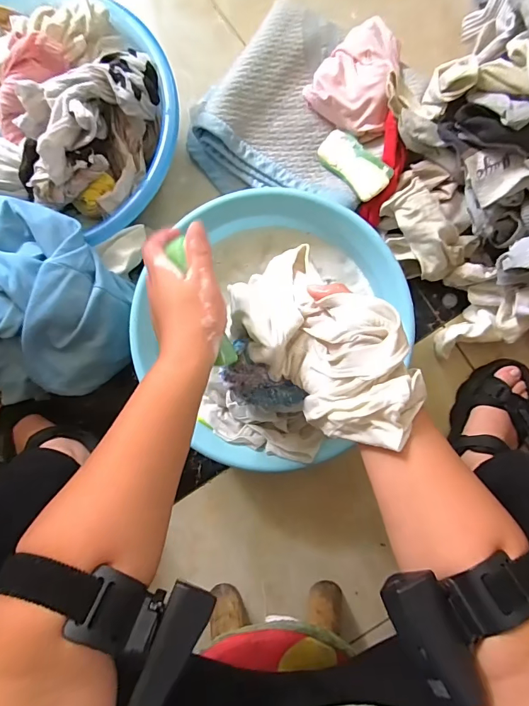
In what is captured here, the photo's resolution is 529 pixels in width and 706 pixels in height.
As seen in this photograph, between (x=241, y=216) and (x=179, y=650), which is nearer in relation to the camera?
(x=179, y=650)

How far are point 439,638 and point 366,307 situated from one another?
218mm

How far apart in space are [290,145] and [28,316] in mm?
437

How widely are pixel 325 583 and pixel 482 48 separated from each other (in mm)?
751

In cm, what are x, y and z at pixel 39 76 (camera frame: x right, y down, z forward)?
(-28.8, -35.4, 51.2)

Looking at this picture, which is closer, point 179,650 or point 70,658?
point 70,658

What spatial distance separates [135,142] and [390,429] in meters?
0.523

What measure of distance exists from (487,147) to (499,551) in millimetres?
463

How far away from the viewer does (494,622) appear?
24.3 cm

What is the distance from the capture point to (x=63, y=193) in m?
0.527

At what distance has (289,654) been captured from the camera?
43.1cm

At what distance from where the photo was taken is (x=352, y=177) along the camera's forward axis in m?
0.564

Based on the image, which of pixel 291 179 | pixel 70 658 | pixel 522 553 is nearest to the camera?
pixel 70 658

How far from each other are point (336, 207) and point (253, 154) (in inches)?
7.26

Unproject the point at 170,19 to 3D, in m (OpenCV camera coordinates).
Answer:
(-0.155, -0.550, 0.658)

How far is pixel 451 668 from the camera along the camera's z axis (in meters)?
0.231

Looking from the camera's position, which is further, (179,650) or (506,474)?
(506,474)

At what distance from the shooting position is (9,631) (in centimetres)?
19.3

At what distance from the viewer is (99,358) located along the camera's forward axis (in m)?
0.529

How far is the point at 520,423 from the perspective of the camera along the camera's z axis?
550 millimetres

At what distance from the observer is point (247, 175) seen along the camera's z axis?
611 millimetres

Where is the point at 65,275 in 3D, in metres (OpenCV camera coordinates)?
(-0.234, -0.091, 0.470)

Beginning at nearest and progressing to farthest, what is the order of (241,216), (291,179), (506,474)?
(506,474)
(241,216)
(291,179)
